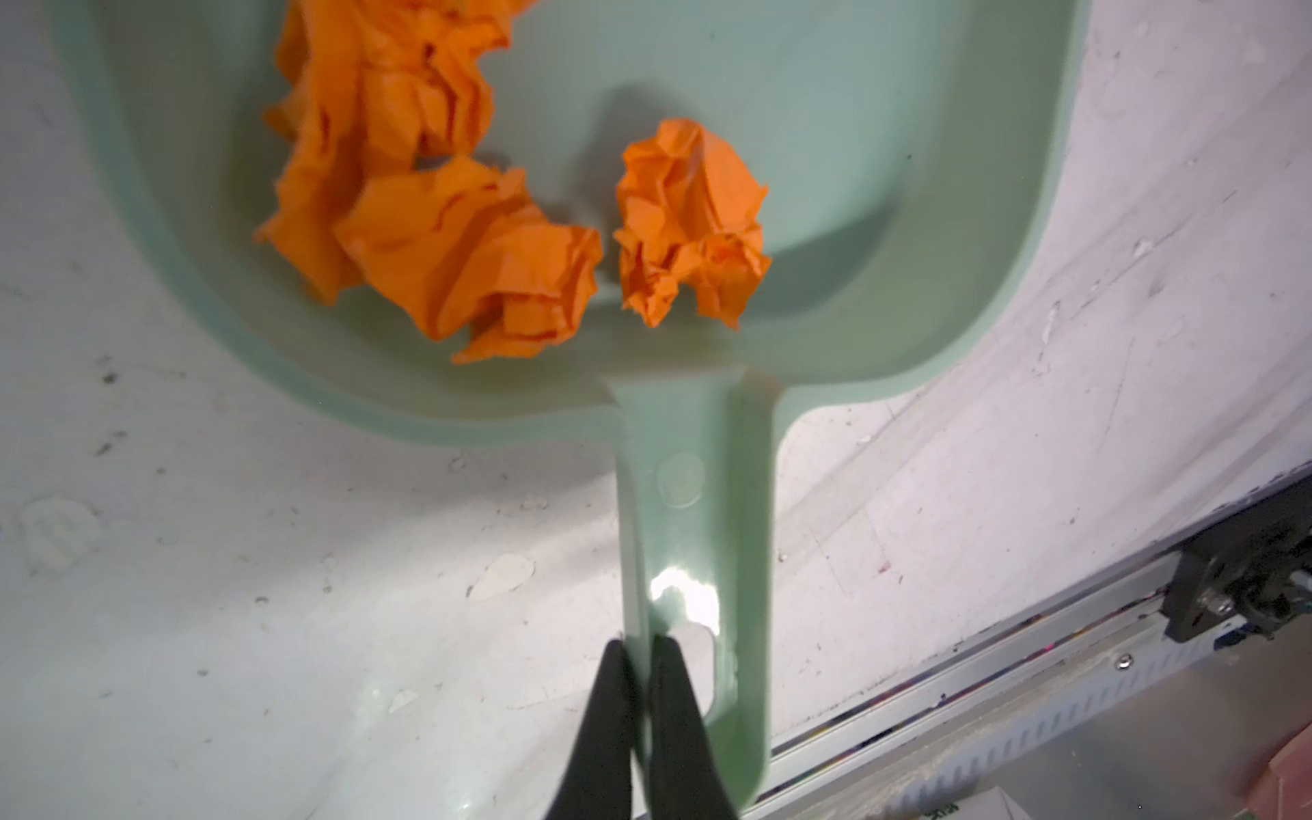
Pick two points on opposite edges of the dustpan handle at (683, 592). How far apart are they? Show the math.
Real span ≈ 2.7 cm
Endpoints: (623, 597), (769, 587)
Apparent span = √((769 - 623)² + (597 - 587)²) = 146 px
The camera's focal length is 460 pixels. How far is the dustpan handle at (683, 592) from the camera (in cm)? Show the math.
Distance from the camera = focal length · real span / apparent span = 460 · 2.7 / 146 = 8.5 cm
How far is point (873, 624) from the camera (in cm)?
17.4
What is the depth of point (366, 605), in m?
0.113
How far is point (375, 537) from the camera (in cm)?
10.6
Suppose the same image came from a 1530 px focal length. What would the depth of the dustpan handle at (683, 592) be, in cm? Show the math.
Distance from the camera = focal length · real span / apparent span = 1530 · 2.7 / 146 = 28.3 cm
